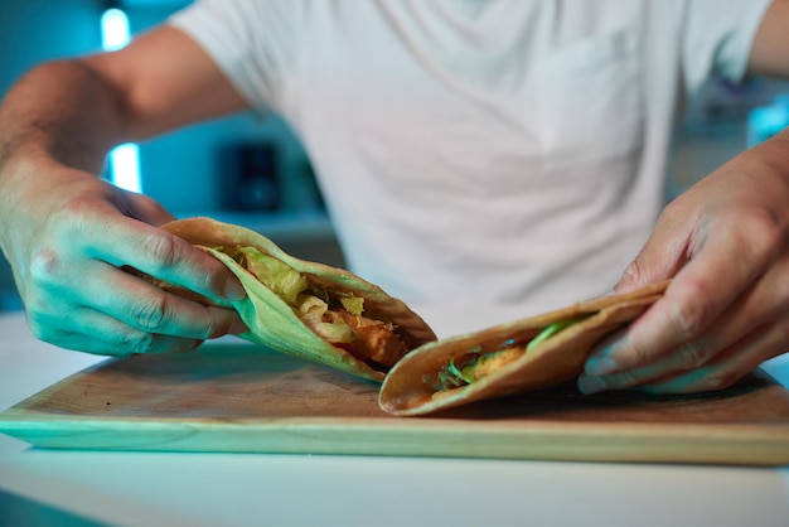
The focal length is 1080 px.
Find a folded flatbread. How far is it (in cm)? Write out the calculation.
Pixel: (509, 354)
Endpoints: (378, 400), (666, 286)
Apparent span = √((666 − 378)² + (400 − 286)²) = 310 px
Actual span ≈ 15.5 cm
Depth = focal length × actual span ÷ apparent span = 1080 × 15.5 ÷ 310 = 54.0 cm
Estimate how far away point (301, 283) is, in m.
0.62
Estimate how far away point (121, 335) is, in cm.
62.2
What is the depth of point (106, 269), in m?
0.59
